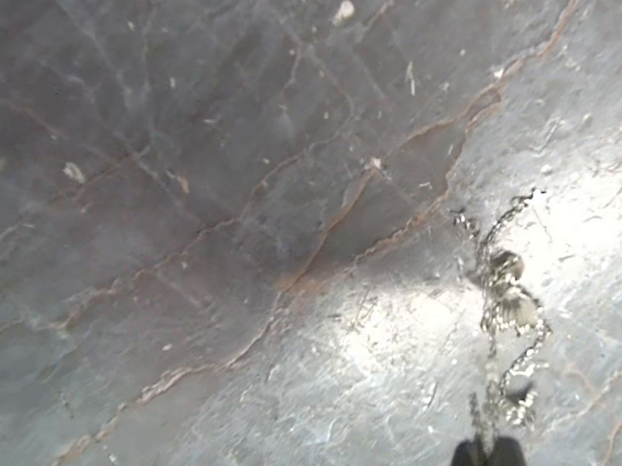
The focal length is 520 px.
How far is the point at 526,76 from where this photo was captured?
118mm

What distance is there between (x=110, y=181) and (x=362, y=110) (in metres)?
0.060

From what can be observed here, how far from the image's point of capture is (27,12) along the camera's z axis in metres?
0.133

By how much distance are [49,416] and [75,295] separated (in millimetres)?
33

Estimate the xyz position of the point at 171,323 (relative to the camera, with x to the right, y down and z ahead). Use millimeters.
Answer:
(-32, 21, 152)

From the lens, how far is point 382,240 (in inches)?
5.38

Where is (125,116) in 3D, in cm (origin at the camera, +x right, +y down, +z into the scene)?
(-3.9, -2.6, 13.7)

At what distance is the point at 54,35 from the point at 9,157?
0.093ft

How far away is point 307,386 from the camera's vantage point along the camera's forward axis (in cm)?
15.3

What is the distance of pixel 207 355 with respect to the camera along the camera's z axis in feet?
0.504

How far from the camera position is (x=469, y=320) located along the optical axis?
0.460ft

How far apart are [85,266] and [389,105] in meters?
0.082

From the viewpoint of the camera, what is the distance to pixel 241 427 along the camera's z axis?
159 millimetres

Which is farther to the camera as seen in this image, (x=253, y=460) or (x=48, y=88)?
(x=253, y=460)

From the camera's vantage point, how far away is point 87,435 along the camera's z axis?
0.165 metres

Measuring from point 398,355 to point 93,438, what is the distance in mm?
81

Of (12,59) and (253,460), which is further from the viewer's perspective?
(253,460)

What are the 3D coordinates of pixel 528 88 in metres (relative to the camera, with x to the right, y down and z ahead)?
(0.053, -0.034, 0.119)

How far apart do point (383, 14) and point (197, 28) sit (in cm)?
4.1

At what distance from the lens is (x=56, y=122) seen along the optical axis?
0.459 feet
